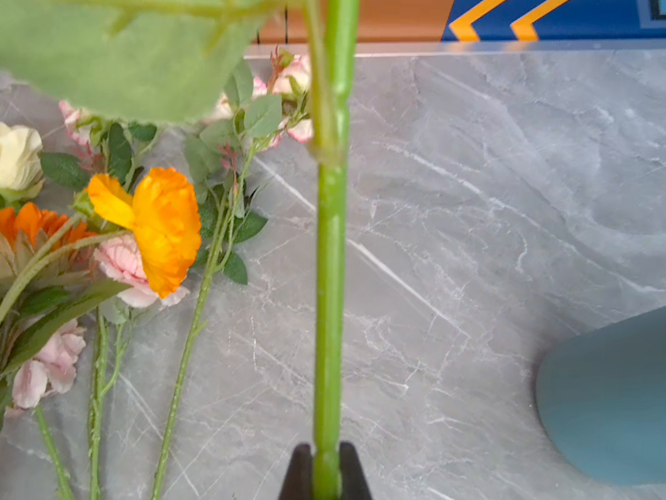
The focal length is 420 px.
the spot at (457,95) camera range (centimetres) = 48
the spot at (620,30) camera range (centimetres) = 57
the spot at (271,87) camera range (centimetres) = 40
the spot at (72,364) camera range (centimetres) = 32
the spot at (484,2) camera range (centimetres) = 51
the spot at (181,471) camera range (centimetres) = 31
